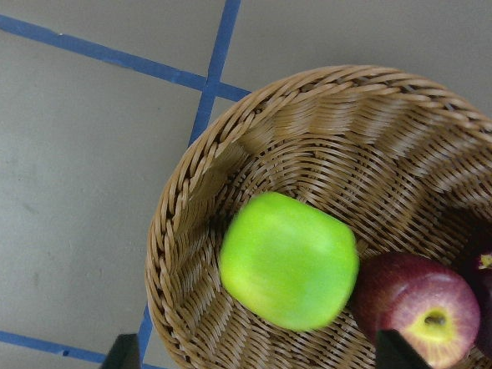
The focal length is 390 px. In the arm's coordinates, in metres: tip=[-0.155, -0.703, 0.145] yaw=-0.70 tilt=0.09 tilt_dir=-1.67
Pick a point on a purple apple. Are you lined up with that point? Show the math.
Purple apple: at (405, 292)
Spot straight below the gripper: (238, 268)
Offset right in the image ≈ 0.108 m
Offset up in the image ≈ -0.021 m
Image right, in the arm's axes = (cos(yaw), sin(yaw)) = (cos(-0.70), sin(-0.70)) = (0.765, -0.644)
Image up, in the arm's axes = (-sin(yaw), cos(yaw)) = (0.644, 0.765)
Move = offset right × image right + offset up × image up = 0.108 × (0.765, -0.644) + (-0.021) × (0.644, 0.765) = (0.069, -0.086) m
Target = tip + move = (-0.155, -0.703) + (0.069, -0.086) = (-0.086, -0.789) m
Distance to move = √(0.069² + (-0.086)²) = 0.110 m
Lined up (within 0.02 m)? 0.110 ≥ 0.02, so no
